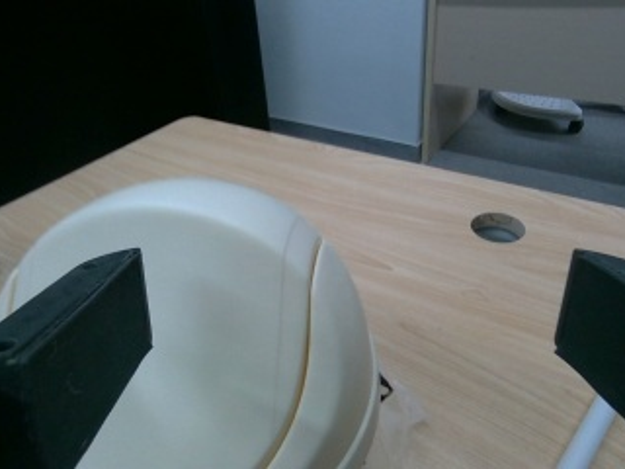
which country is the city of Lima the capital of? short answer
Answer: Peru
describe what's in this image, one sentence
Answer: A gripper's dark jaws frame a light wood desk with a large rounded off-white plastic object, a round hole in the desktop and part of a white stick at the lower right.
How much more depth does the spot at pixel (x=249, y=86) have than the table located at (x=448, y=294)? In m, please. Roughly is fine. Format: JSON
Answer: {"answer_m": 1.33}
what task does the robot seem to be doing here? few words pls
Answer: Reaching toward items on a desk
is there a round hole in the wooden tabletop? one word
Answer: Yes
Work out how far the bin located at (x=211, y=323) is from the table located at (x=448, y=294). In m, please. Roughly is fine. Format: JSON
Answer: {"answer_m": 0.27}
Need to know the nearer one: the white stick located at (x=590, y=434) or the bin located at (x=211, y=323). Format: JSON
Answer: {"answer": "bin"}
